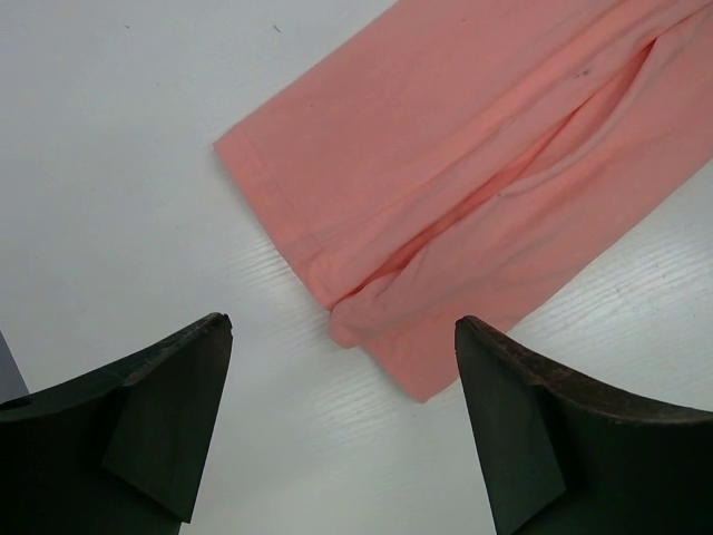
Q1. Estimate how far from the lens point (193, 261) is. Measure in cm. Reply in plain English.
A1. 31.2 cm, roughly.

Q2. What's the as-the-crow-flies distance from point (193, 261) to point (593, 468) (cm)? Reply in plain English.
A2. ~29.5 cm

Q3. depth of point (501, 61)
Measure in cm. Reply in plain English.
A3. It's 29.1 cm away.

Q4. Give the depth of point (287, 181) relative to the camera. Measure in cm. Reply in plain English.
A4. Approximately 30.1 cm.

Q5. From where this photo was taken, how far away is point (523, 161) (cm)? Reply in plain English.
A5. 28.7 cm, roughly.

